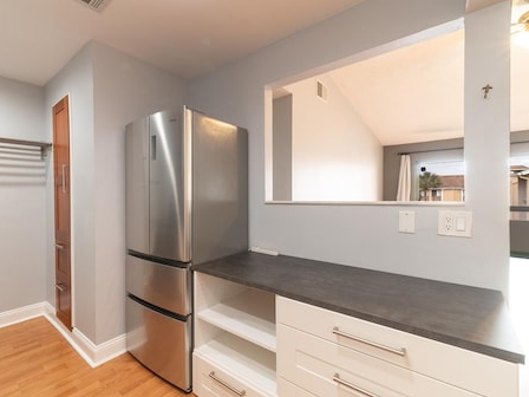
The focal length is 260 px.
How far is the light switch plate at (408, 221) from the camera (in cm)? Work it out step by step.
Edges: (407, 210), (407, 233)
Physical span ≈ 12.3 cm
Span in pixels = 233 − 210 = 23 px
Distance = focal length × physical span ÷ span in pixels = 260 × 12.3 ÷ 23 = 139.0 cm
